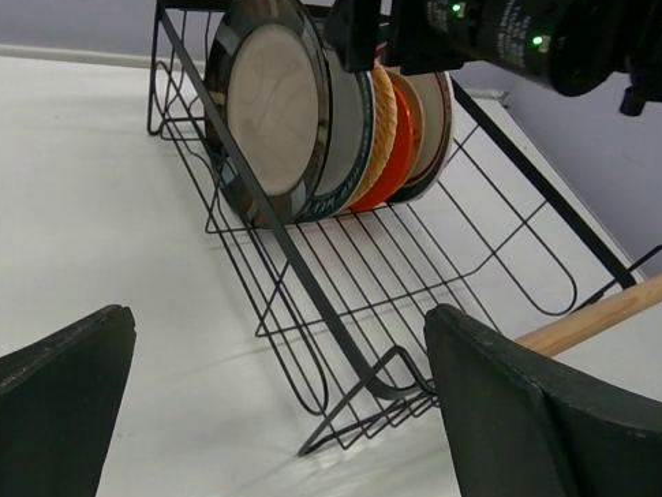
How far do the arm's fingertips sit from the round black-rimmed plate located at <266, 70>? Round it. Use a full sentence. -> Measured at the fingertips, my distance to the round black-rimmed plate located at <266, 70> is 40 cm.
